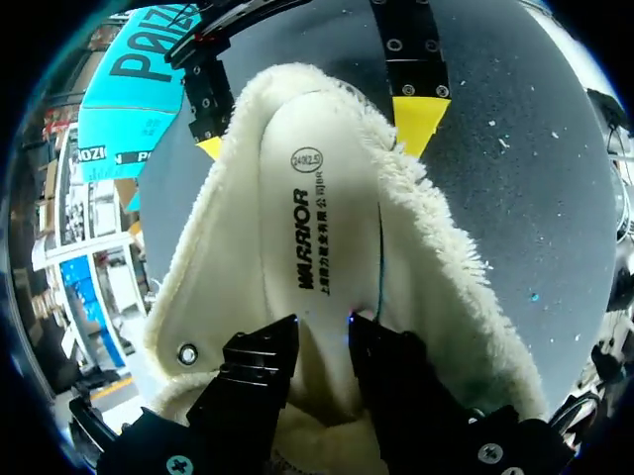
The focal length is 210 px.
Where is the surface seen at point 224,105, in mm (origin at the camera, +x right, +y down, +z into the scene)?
(-51, -70, 78)

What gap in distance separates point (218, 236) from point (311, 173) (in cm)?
5.0

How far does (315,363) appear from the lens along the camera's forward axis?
0.366 ft

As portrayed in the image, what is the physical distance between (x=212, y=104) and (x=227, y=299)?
99 millimetres

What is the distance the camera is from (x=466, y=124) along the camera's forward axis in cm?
7.1

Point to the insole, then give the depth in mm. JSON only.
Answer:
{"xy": [317, 197], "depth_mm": 90}

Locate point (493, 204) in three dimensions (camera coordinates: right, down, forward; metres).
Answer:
(0.079, -0.019, 0.074)

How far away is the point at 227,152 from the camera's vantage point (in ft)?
0.254

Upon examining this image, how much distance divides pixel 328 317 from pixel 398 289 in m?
0.039

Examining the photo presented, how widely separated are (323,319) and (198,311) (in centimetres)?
6.3

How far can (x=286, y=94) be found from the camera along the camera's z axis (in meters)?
0.075

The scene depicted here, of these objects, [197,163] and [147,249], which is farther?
[147,249]

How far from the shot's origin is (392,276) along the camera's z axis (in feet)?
0.292

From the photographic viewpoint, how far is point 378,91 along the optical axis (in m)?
0.087

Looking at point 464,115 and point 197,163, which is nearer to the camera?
point 464,115

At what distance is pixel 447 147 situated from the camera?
79 mm

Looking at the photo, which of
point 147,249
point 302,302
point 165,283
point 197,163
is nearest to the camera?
point 165,283

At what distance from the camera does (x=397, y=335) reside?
0.081 meters
